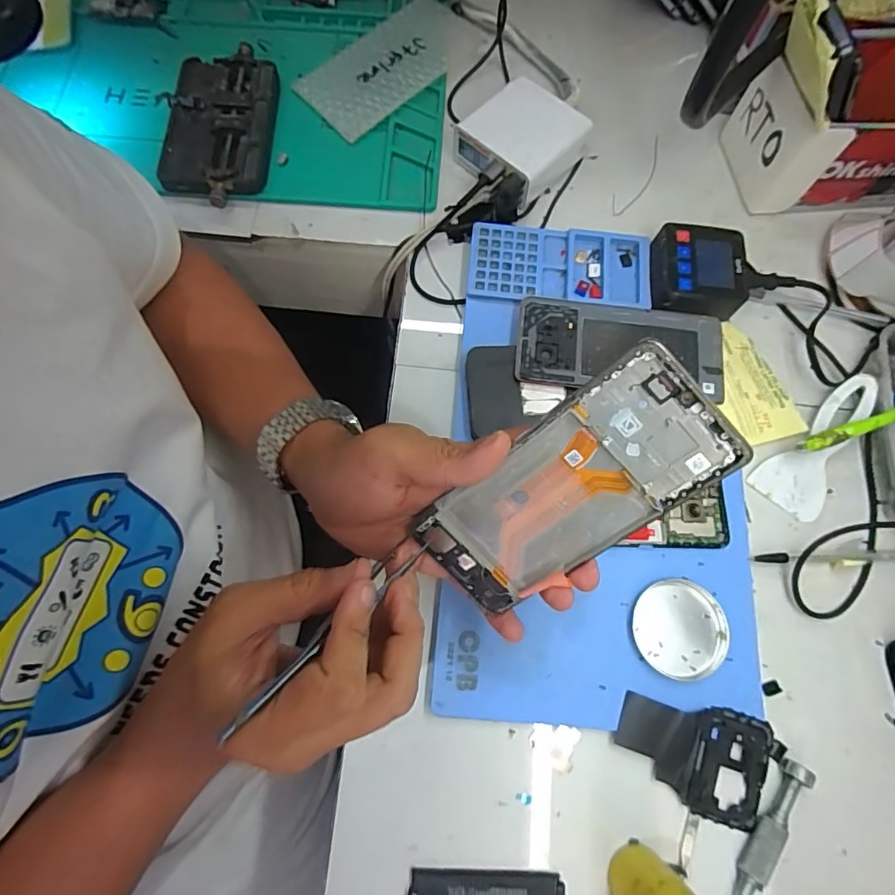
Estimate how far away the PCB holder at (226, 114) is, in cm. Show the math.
Edges: (217, 58), (217, 206)
True span ≈ 13.5 cm
Apparent span = 206 - 58 = 148 px
Focal length ≈ 520 px
Depth = focal length · true span / apparent span = 520 · 13.5 / 148 = 47.4 cm
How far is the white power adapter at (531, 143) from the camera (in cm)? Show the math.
Edges: (475, 110), (565, 175)
True span ≈ 9.8 cm
Apparent span = √((565 - 475)² + (175 - 110)²) = 111 px
Depth = focal length · true span / apparent span = 520 · 9.8 / 111 = 45.9 cm
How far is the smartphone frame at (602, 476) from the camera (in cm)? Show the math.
Edges: (454, 581), (704, 393)
True span ≈ 15.9 cm
Apparent span = √((704 - 454)² + (581 - 393)²) = 313 px
Depth = focal length · true span / apparent span = 520 · 15.9 / 313 = 26.4 cm
